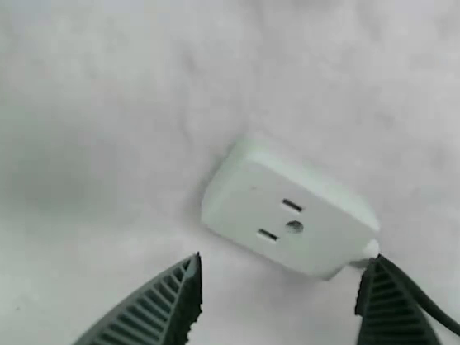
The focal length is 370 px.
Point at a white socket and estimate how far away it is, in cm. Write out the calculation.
Pixel: (289, 218)
Endpoints: (268, 258), (319, 173)
Apparent size = √((319 - 268)² + (258 - 173)²) = 99 px
True size ≈ 3.5 cm
Distance = focal length · true size / apparent size = 370 · 3.5 / 99 = 13.1 cm
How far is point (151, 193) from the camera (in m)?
0.127
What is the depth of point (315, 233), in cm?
12.4
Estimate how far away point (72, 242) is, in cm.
13.8
